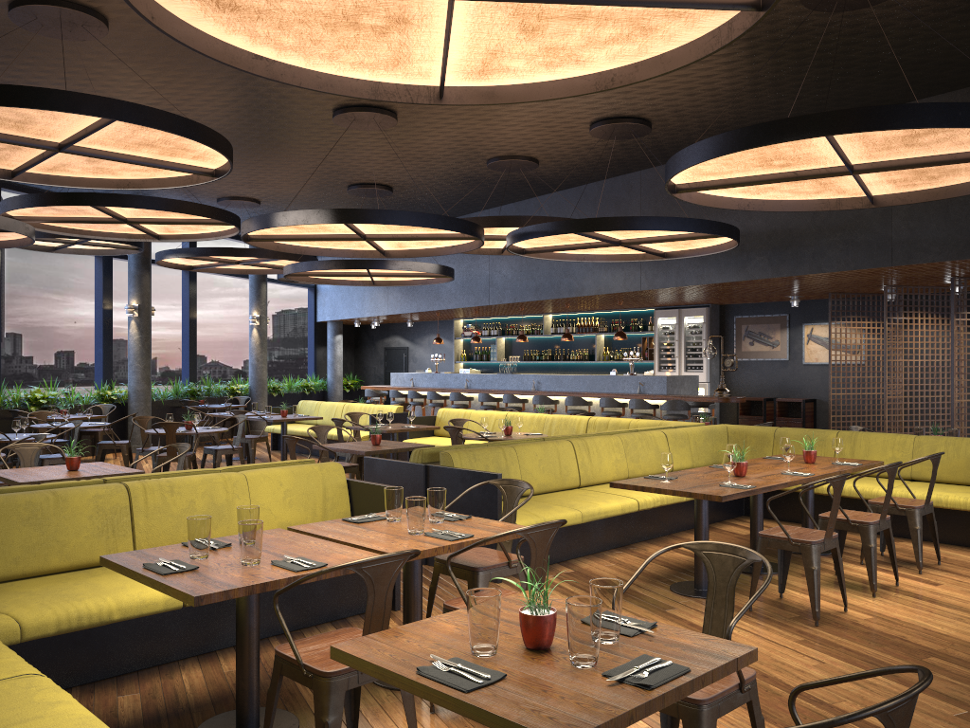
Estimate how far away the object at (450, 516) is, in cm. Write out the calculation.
Opposite edges: (428, 508), (471, 516)
Actual size ≈ 23.9 cm
Size in pixels = √((471 - 428)² + (516 - 508)²) = 44 px
Focal length ≈ 840 px
Depth = focal length × actual size / size in pixels = 840 × 23.9 / 44 = 456.3 cm
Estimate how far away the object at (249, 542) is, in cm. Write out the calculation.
Opposite edges: (250, 519), (250, 566)
Actual size ≈ 19.5 cm
Size in pixels = 566 - 519 = 47 px
Depth = focal length × actual size / size in pixels = 840 × 19.5 / 47 = 348.5 cm
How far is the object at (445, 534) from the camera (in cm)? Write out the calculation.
Opposite edges: (424, 533), (473, 536)
Actual size ≈ 24.1 cm
Size in pixels = √((473 - 424)² + (536 - 533)²) = 49 px
Depth = focal length × actual size / size in pixels = 840 × 24.1 / 49 = 413.1 cm
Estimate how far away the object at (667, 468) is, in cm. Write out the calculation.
Opposite edges: (665, 452), (669, 482)
Actual size ≈ 21.5 cm
Size in pixels = √((669 - 665)² + (482 - 452)²) = 30 px
Depth = focal length × actual size / size in pixels = 840 × 21.5 / 30 = 602.0 cm
